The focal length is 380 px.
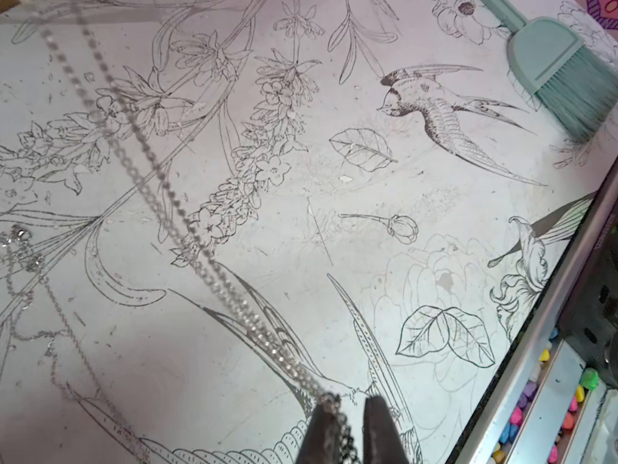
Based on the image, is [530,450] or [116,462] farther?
[530,450]

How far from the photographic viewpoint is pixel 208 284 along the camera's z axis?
8.40 inches

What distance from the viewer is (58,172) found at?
217 mm

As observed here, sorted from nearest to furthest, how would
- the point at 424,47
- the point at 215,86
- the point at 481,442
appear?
the point at 481,442
the point at 215,86
the point at 424,47

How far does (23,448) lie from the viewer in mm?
178

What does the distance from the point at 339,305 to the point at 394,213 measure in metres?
0.071

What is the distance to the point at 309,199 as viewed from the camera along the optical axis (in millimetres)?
243

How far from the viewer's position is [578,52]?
35.3cm

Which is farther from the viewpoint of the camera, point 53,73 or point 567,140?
point 567,140

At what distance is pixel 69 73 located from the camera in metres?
0.236

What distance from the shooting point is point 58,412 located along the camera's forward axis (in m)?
0.184

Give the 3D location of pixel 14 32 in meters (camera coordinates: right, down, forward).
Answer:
(-0.170, -0.110, 0.237)

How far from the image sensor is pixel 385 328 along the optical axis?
0.226m

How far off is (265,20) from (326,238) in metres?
0.167

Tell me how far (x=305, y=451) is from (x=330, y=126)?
21.7 centimetres

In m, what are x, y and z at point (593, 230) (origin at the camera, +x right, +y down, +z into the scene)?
(0.228, -0.001, 0.282)

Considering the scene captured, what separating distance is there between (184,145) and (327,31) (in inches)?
5.77
